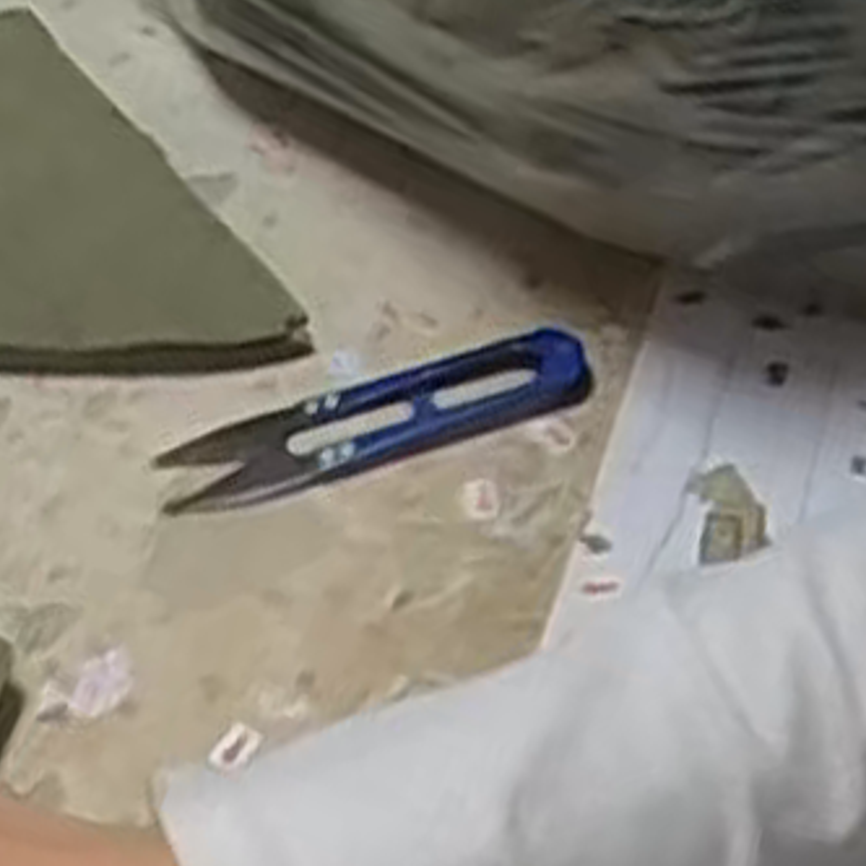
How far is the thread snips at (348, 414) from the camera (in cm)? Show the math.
Endpoints: (166, 505), (594, 373)
Physical size: about 10.7 cm
Size in pixels = sqrt((594 - 166)^2 + (505 - 373)^2) = 448 px
Focal length: about 1920 px
Depth = focal length * physical size / size in pixels = 1920 * 10.7 / 448 = 45.9 cm
